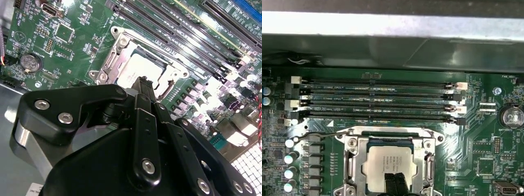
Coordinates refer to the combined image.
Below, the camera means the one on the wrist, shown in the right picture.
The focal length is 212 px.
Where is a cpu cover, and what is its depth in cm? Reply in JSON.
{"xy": [352, 166], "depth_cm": 19.2}
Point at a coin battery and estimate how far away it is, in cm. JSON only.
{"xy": [513, 116], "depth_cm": 19.3}
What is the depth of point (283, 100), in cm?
19.7
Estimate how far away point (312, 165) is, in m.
0.197
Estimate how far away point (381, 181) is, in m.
0.190
